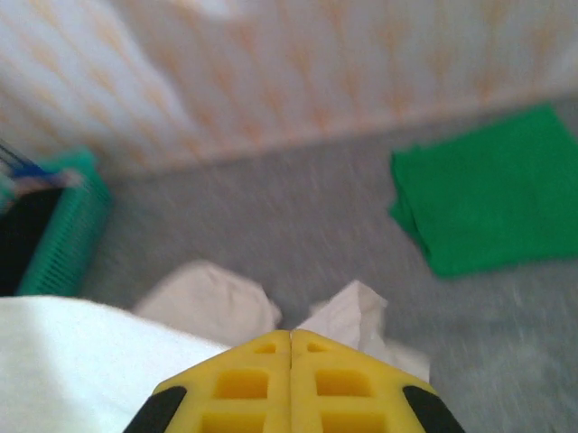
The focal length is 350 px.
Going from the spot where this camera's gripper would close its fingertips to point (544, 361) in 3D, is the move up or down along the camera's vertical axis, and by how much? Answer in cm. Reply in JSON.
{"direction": "down", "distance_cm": 12.3}

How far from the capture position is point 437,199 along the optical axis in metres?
0.48

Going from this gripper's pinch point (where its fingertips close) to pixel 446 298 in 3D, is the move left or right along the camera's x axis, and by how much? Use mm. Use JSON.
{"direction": "right", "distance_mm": 192}

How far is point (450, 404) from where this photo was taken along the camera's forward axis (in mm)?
378

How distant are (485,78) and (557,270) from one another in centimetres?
32.5

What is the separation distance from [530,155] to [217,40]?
0.49 metres

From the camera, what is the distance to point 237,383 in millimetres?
71

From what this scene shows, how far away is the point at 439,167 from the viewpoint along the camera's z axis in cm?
51.1

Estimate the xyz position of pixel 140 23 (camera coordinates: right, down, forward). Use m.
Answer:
(-0.236, -0.294, 0.541)

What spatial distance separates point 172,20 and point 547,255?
607 mm

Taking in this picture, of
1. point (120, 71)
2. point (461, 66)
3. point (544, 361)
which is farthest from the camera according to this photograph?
point (120, 71)

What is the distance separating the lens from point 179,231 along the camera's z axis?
65.8 cm

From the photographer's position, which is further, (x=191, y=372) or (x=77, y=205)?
(x=77, y=205)

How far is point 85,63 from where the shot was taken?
0.61 m

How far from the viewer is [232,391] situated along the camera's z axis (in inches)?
2.82

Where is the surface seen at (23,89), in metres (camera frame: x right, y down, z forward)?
(-0.511, -0.236, 0.665)

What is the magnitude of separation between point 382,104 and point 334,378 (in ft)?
2.03

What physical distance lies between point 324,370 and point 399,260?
44.2cm

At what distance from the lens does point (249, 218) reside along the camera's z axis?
0.62 m

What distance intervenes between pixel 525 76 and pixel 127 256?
2.478 ft

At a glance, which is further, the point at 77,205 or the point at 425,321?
the point at 77,205

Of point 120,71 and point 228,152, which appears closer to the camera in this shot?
point 120,71

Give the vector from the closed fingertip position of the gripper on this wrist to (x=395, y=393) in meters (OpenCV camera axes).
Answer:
(0.017, -0.004, -0.033)

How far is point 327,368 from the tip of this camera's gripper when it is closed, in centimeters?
2.4

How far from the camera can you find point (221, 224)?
2.074ft

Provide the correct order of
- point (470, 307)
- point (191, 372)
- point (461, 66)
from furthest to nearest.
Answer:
point (461, 66), point (470, 307), point (191, 372)

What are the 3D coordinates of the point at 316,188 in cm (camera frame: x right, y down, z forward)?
(4.1, -4.2, 60.8)
